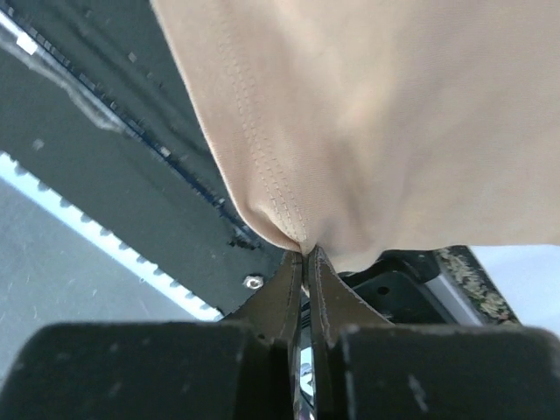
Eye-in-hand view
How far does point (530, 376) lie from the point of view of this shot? Approximately 2.9 cm.
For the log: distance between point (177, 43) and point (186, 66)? Approximately 0.8 cm.
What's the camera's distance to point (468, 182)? Approximately 15.3 cm.
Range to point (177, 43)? Approximately 13.2 cm.
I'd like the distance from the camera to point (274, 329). Approximately 7.2 cm.
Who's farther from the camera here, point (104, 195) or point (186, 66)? Point (104, 195).
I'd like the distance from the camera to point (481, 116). Approximately 13.9 cm.
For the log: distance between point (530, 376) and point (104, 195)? Approximately 17.7 cm.
